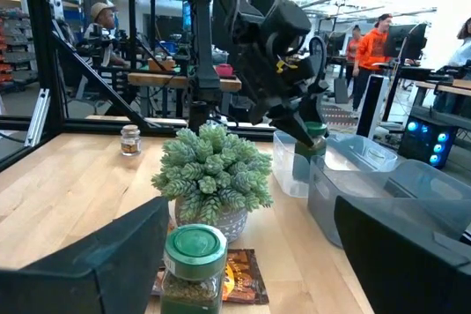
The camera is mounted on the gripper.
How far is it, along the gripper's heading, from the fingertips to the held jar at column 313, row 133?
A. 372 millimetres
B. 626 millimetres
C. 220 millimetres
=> A.
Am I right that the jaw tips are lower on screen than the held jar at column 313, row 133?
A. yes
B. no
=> A.
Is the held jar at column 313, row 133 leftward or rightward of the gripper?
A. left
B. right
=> B.
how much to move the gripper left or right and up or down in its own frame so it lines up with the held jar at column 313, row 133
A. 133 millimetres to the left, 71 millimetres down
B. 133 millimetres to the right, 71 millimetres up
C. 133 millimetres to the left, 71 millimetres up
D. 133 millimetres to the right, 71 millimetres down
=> D.
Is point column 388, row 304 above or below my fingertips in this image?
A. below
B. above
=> A.
